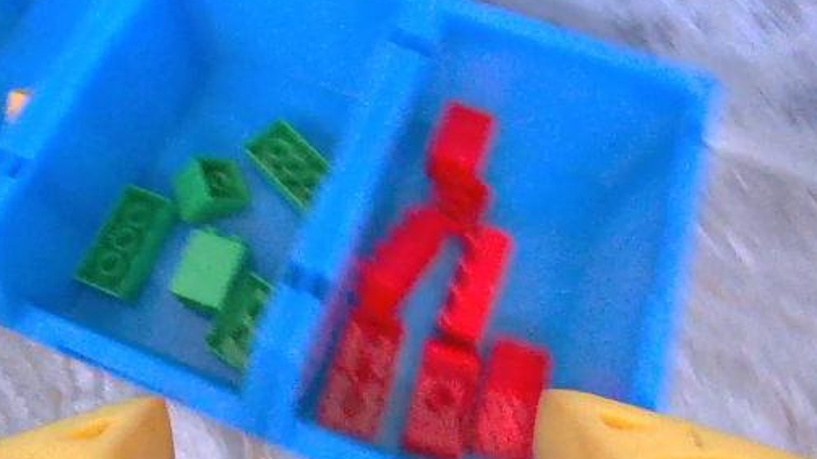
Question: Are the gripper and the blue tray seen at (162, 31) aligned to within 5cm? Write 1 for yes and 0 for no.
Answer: 0

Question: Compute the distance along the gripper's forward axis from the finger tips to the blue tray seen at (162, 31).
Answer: 30.1cm

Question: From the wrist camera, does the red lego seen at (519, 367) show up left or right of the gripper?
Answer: Right

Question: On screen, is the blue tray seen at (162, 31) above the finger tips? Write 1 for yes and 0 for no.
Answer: 1

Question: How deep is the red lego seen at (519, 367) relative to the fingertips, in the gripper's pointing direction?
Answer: 19.8cm

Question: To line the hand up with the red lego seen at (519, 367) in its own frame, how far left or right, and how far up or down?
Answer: 9.3cm right and 16.3cm down

